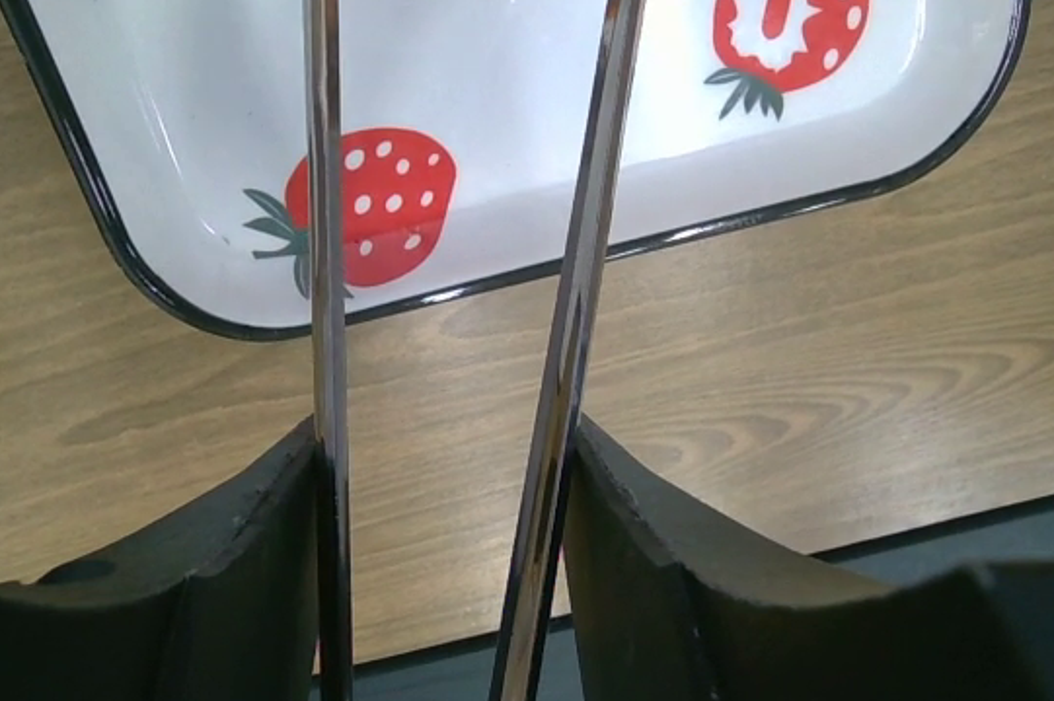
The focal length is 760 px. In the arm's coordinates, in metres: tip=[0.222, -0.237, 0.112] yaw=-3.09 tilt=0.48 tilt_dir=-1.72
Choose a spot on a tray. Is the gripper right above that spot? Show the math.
Tray: pixel (823, 59)
Where the gripper would land: (418, 282)
Gap right in the image ≈ 0.122 m
Gap up in the image ≈ 0.062 m
Image right, in the arm's axes = (cos(yaw), sin(yaw)) = (cos(-3.09), sin(-3.09)) = (-0.999, -0.052)
Image up, in the arm's axes = (-sin(yaw), cos(yaw)) = (0.052, -0.999)
Move = gap right * image right + gap up * image up = 0.122 * (-0.999, -0.052) + 0.062 * (0.052, -0.999) = (-0.119, -0.068) m
New position = tip + move = (0.222, -0.237) + (-0.119, -0.068) = (0.103, -0.305) m
Length of the move = sqrt((-0.119)^2 + (-0.068)^2) = 0.137 m
Lined up (within 0.02 m)? 0.137 >= 0.02, so no
